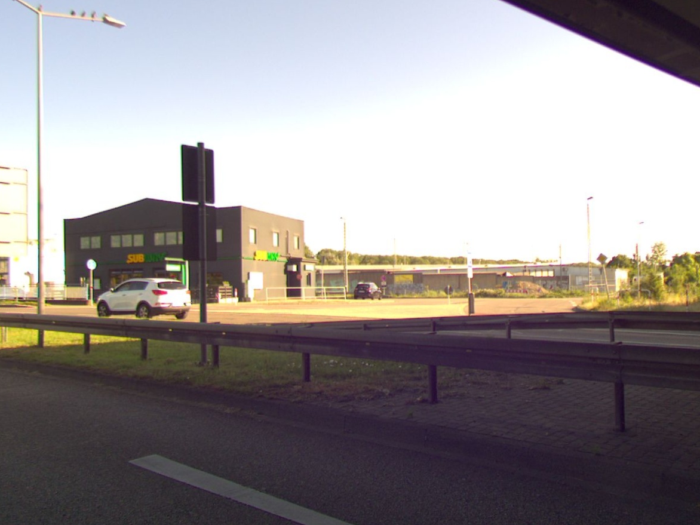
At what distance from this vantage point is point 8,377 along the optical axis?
1032 cm

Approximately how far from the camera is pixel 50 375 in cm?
1027

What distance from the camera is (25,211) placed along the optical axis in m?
22.0

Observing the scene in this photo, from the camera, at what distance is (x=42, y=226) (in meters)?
18.9

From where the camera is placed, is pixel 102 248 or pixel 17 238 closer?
pixel 17 238

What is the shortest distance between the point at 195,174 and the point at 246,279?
3869cm

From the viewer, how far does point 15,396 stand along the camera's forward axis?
8404 mm

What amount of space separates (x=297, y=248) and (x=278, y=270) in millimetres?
4424

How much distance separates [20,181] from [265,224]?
29.0 metres

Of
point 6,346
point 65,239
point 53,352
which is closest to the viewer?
point 53,352

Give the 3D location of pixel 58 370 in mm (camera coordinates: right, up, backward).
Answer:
(-4677, -1704, -10095)

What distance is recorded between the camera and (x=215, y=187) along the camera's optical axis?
33.8 feet

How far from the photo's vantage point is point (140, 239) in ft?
169

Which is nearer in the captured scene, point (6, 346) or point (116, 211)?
point (6, 346)

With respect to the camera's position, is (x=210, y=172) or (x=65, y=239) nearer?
(x=210, y=172)

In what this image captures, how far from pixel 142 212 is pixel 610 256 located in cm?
3794

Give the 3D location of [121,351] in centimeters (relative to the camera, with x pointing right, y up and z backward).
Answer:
(-450, -172, -1232)

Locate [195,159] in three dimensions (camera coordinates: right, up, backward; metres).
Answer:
(-2.49, 1.63, -10.00)

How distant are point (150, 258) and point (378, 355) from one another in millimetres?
47412

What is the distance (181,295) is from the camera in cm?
2259

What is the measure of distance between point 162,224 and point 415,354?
47160mm

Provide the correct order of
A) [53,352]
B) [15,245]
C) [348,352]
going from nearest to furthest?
[348,352]
[53,352]
[15,245]

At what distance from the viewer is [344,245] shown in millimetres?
77352
